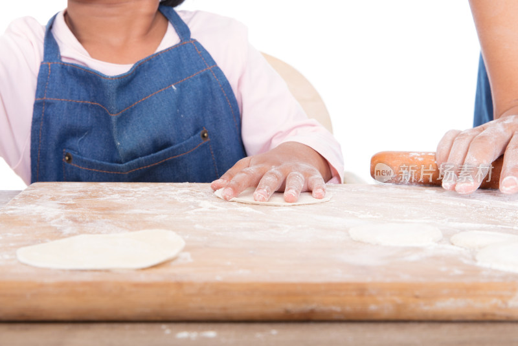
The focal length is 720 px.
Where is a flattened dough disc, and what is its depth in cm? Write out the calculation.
Pixel: (104, 250)
Edges: (17, 257), (184, 245)
Size in pixels = √((184 - 17)² + (257 - 245)²) = 167 px
Actual size ≈ 13.3 cm
Distance from the camera = focal length × actual size / size in pixels = 720 × 13.3 / 167 = 57.3 cm
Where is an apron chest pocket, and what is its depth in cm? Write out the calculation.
Pixel: (149, 165)
Edges: (63, 171), (213, 160)
Size in pixels = √((213 - 63)² + (171 - 160)²) = 150 px
Actual size ≈ 20.3 cm
Distance from the camera = focal length × actual size / size in pixels = 720 × 20.3 / 150 = 97.4 cm
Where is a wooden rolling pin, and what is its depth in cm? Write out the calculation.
Pixel: (422, 169)
Edges: (370, 165), (498, 174)
Size in pixels = √((498 - 370)² + (174 - 165)²) = 128 px
Actual size ≈ 14.9 cm
Distance from the camera = focal length × actual size / size in pixels = 720 × 14.9 / 128 = 83.8 cm
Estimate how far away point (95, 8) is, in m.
0.96
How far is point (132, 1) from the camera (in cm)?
97.7
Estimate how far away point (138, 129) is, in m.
0.95
